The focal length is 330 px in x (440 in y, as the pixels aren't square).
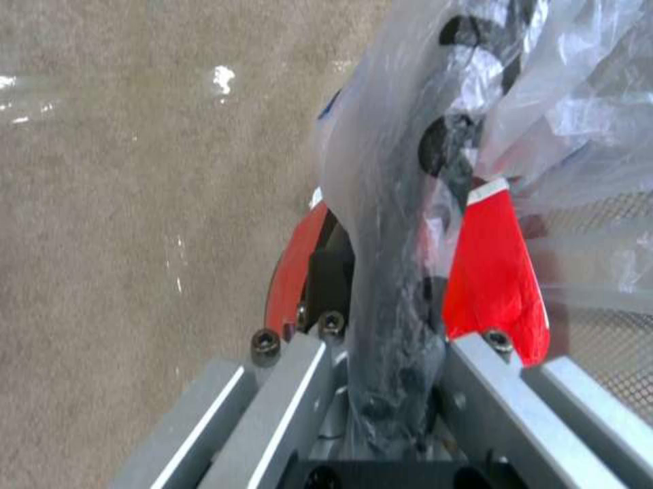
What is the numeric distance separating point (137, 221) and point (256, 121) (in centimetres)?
19.3

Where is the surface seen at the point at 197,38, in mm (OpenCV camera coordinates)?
(-186, -225, 481)

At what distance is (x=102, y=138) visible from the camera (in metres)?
0.424

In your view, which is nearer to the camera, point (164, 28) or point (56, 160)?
point (56, 160)

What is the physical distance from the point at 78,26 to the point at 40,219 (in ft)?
0.642

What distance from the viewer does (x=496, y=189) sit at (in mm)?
182

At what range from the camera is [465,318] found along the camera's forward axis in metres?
0.176

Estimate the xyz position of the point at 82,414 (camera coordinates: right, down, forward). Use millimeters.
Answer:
(-280, 148, 381)

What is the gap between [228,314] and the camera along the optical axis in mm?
451

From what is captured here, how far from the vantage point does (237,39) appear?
50.2cm

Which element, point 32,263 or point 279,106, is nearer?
point 32,263

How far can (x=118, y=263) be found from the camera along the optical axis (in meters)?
0.413

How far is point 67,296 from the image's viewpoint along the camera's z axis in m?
0.391

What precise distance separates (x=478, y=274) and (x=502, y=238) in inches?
0.75

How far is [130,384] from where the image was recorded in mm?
402

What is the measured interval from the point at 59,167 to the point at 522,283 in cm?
49.6

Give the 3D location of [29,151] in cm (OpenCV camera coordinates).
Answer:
(-35.6, -8.3, 39.7)

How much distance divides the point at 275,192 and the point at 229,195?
2.58 inches

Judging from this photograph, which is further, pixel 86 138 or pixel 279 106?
pixel 279 106

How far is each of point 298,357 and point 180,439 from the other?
0.097 ft

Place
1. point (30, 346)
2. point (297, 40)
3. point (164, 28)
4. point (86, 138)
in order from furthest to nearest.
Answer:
point (297, 40)
point (164, 28)
point (86, 138)
point (30, 346)

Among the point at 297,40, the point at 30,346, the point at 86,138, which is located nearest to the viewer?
the point at 30,346

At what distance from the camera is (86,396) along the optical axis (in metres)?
0.384
